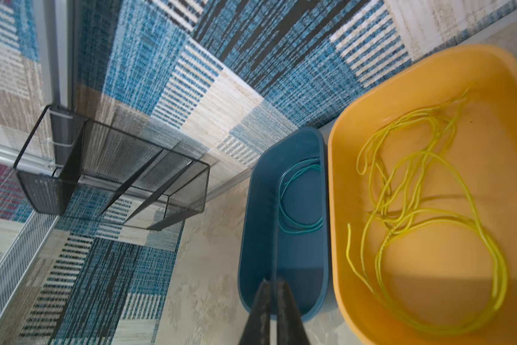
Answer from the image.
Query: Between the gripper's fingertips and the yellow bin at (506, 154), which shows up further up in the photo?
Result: the yellow bin at (506, 154)
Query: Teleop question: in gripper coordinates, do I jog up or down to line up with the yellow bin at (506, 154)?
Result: up
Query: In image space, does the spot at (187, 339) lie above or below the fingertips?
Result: below
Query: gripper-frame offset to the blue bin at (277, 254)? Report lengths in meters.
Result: right 0.010 meters, down 0.182 meters and forward 0.199 meters
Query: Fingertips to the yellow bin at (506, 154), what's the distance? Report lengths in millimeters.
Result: 241 millimeters
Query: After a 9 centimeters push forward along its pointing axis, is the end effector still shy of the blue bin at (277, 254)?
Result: yes
